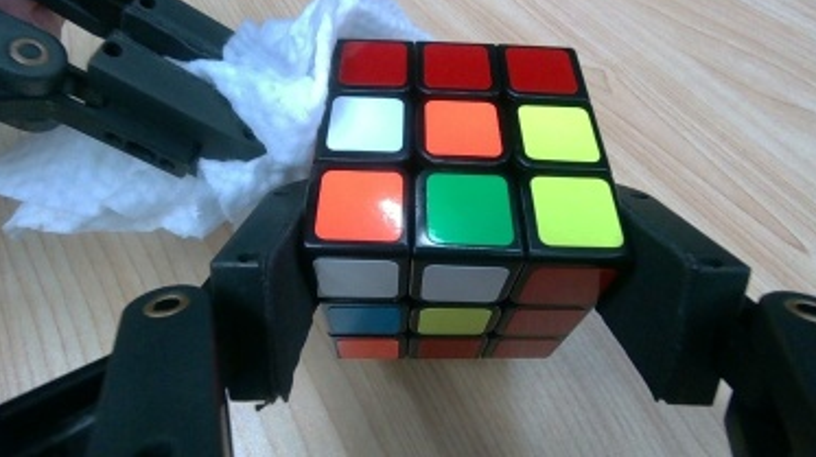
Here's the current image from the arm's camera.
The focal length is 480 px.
Of the white tissue and the colour cube, the more remote from the camera is the white tissue.
The distance from the white tissue at x=84, y=189 to the colour cube at x=467, y=245 is 8 centimeters.
The estimated width of the colour cube is 5 centimeters.
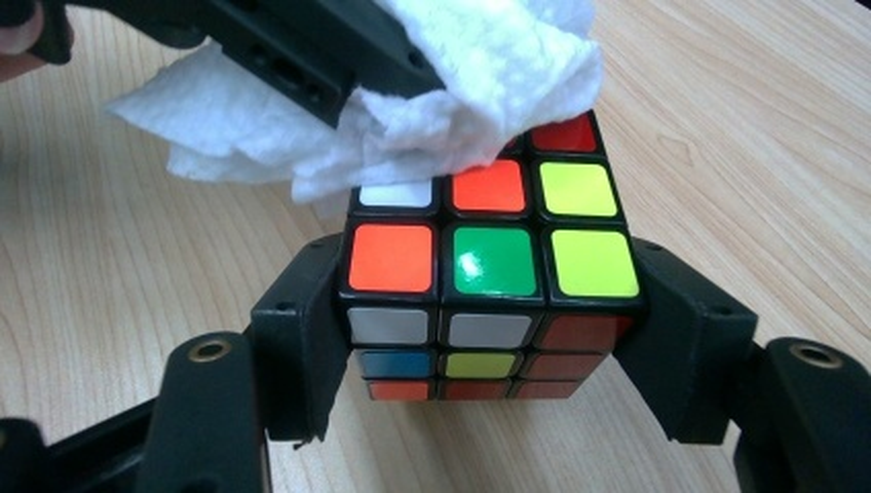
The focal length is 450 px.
The distance from the colour cube at x=491, y=296 to the wipe at x=510, y=50 is 4 centimeters.
